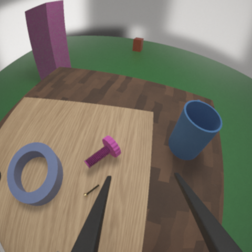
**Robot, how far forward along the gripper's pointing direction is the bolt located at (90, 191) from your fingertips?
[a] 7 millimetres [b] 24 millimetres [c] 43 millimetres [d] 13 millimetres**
c

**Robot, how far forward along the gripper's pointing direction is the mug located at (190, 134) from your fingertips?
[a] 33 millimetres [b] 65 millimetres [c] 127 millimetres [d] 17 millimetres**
b

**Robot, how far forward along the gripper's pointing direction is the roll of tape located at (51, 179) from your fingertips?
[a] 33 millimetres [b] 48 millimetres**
a

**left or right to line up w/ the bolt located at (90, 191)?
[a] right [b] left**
b

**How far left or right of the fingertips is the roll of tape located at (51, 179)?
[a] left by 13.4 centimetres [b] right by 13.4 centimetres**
a

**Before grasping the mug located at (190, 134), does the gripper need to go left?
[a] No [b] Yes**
a

